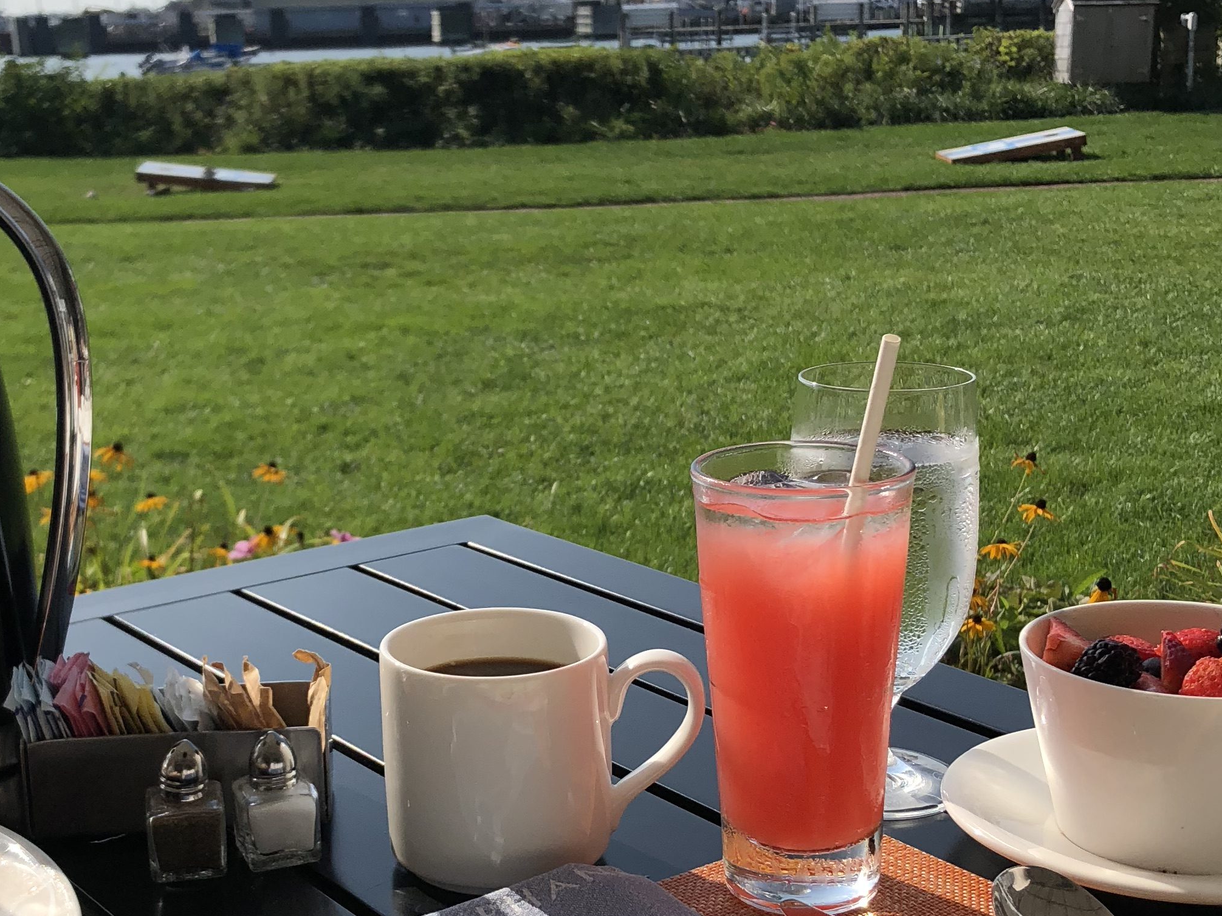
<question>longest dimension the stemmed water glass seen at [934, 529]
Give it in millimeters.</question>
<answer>about 166 millimetres</answer>
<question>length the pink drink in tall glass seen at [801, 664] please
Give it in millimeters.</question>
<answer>about 149 millimetres</answer>
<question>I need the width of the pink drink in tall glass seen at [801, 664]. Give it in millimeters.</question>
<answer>about 59 millimetres</answer>
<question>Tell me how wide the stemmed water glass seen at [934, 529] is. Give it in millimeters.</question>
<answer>about 72 millimetres</answer>
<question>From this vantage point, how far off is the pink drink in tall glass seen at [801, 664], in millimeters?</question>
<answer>about 710 millimetres</answer>
